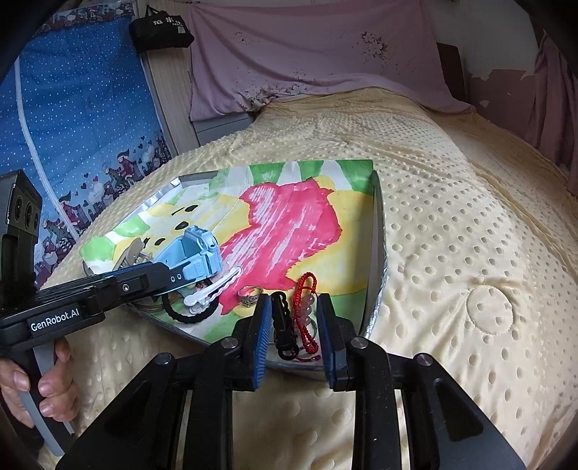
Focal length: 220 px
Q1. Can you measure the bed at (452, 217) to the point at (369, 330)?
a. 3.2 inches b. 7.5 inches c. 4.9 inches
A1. b

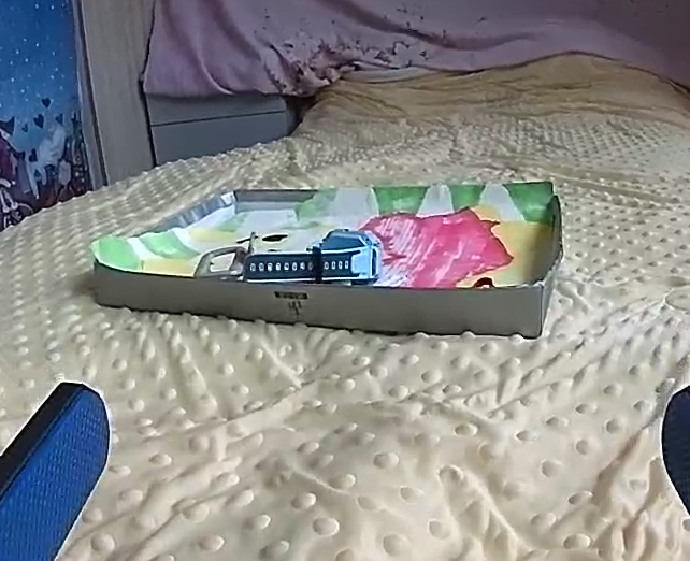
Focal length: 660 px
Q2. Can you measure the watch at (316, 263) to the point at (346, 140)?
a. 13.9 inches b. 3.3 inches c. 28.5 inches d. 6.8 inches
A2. c

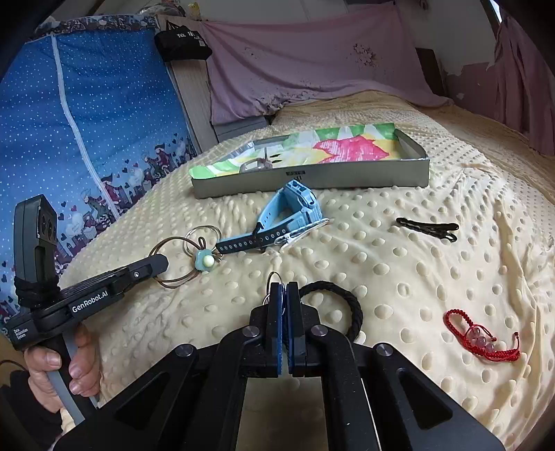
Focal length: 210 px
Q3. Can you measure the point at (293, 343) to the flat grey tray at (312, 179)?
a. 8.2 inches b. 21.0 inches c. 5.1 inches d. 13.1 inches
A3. a

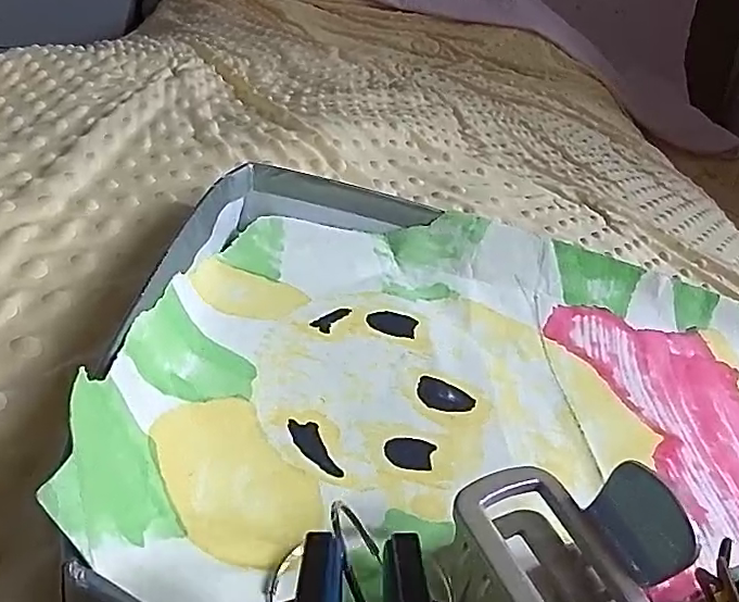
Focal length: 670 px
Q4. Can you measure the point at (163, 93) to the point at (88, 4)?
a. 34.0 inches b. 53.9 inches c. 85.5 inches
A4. a

